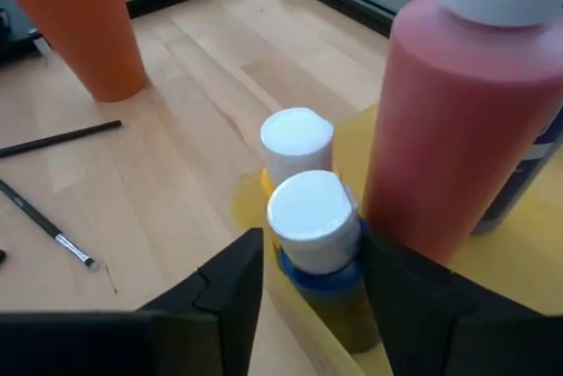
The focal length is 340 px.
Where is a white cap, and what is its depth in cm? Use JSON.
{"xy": [312, 213], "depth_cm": 9.4}
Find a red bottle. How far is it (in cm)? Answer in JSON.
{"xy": [488, 57], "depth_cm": 7.9}
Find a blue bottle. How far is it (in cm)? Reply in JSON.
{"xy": [528, 171], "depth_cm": 15.4}
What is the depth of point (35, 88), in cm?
34.3
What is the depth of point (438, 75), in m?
0.086
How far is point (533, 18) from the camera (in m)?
0.075
